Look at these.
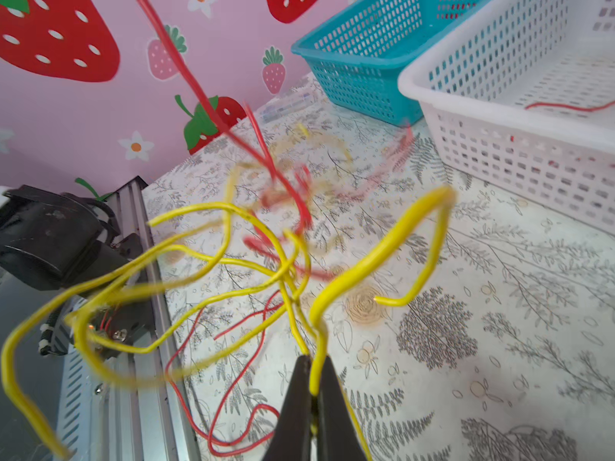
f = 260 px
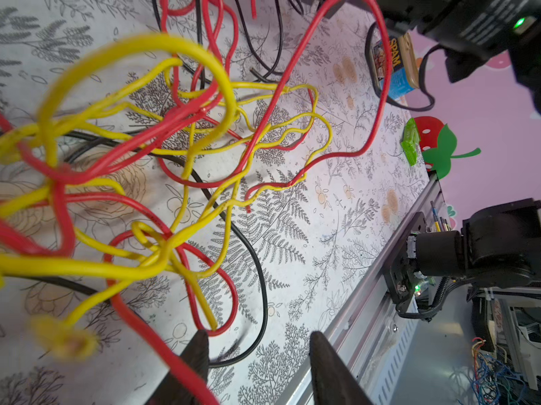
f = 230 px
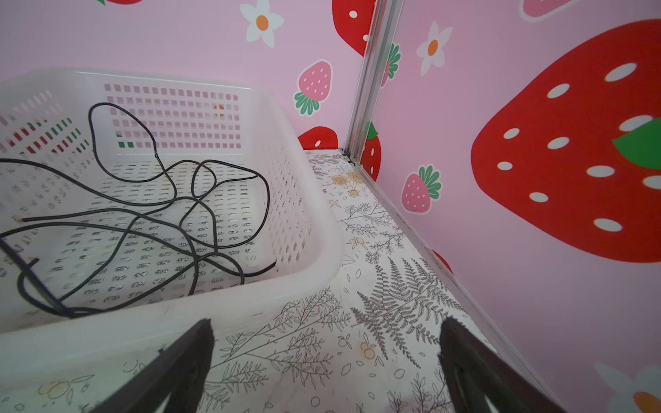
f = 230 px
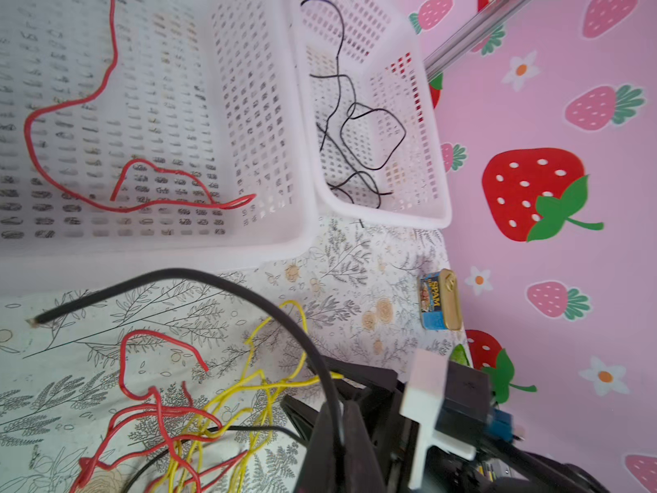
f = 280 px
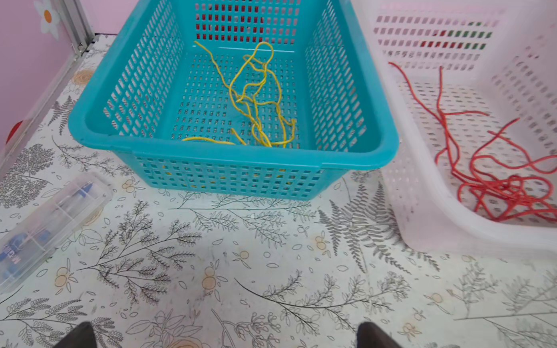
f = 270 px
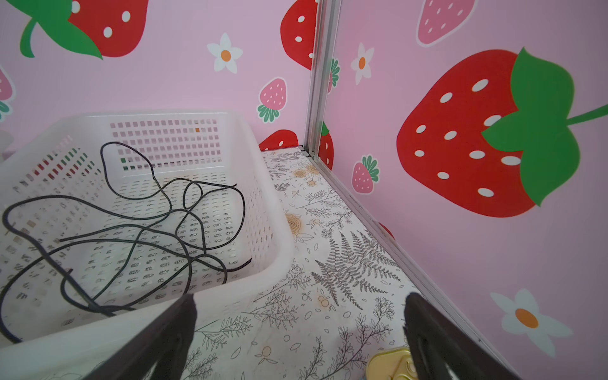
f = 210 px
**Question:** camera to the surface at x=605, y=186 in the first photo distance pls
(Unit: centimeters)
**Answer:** 16.8

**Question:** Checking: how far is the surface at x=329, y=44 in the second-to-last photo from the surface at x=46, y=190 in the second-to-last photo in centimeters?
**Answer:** 38.2

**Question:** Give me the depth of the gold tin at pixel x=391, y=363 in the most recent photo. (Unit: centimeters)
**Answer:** 17.1

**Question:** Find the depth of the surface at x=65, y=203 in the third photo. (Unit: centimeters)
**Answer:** 24.0

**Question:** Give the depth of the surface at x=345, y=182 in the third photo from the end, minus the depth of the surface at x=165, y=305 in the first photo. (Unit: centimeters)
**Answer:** 9.2

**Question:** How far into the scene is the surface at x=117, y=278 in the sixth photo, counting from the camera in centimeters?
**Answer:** 24.2

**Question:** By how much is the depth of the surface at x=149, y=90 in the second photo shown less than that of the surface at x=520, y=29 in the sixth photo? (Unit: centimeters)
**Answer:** 5.1

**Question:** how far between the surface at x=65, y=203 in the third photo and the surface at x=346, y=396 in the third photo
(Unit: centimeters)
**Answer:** 32.3

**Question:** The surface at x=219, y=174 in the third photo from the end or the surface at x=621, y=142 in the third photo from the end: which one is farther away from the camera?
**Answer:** surface at x=621, y=142 in the third photo from the end

